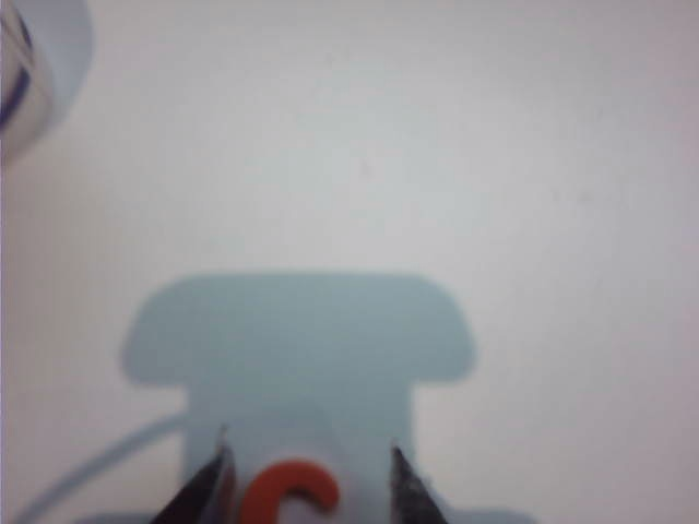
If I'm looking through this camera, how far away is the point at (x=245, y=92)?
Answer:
139 millimeters
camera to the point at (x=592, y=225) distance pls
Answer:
134 millimeters
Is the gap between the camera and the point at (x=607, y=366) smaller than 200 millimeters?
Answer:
Yes
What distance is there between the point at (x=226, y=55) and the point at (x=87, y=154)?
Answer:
47 millimeters
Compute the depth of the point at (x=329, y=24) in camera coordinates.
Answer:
146 millimeters
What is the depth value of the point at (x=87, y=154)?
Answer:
133 millimeters
